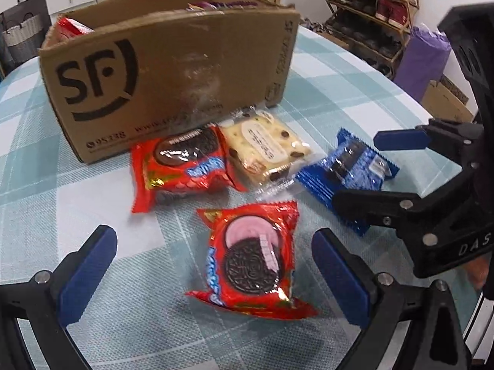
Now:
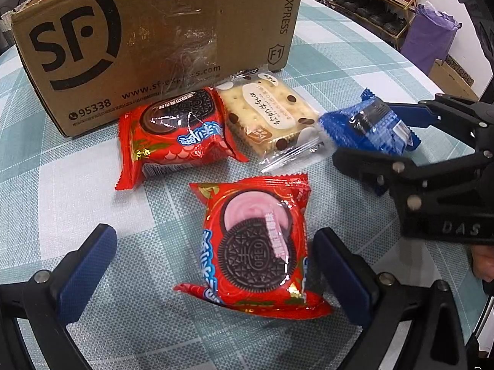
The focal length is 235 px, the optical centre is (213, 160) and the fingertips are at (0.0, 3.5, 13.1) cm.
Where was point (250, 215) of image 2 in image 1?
[247, 235]
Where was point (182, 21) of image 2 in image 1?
[190, 65]
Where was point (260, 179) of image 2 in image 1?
[256, 206]
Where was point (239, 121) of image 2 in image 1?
[238, 156]
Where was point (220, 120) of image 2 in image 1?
[223, 155]
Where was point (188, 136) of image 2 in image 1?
[196, 169]
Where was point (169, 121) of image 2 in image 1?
[179, 156]
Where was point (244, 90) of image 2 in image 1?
[243, 127]
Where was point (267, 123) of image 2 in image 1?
[262, 157]
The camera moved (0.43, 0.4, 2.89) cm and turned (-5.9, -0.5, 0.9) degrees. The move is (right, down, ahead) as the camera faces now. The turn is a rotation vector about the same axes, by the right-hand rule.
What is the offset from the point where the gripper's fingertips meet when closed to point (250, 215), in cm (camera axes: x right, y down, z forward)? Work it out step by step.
Match in image 1: (247, 235)
Lens distortion: small
Corrected for the turn = (247, 235) rotated by (5.9, 0.5, -0.9) degrees = (249, 209)
Disparity in y = 209 − 215 = -6 px, too small to triangulate
Estimated depth ≈ 12.1 cm
Right of the camera = (x − centre x) × depth / focal length = (250 − 213) × 12.1 / 235 = 1.9 cm
Down from the camera = (y − centre y) × depth / focal length = (215 − 160) × 12.1 / 235 = 2.8 cm
From the fingertips = (right, down, depth) − fingertips = (1.9, 2.8, 12.1) − (0.0, 3.5, 13.1) = (1.9, -0.7, -1.0) cm
Between the fingers? yes
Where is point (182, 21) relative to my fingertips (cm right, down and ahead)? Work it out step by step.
Match in image 1: (190, 65)
Lens distortion: too large to triangulate
Estimated depth ≈ 15.9 cm
Right of the camera ≈ -2.5 cm
Down from the camera ≈ -10.8 cm
From the fingertips = (right, down, depth) − fingertips = (-2.5, -10.8, 15.9) − (0.0, 3.5, 13.1) = (-2.5, -14.3, 2.8) cm
Between the fingers? no
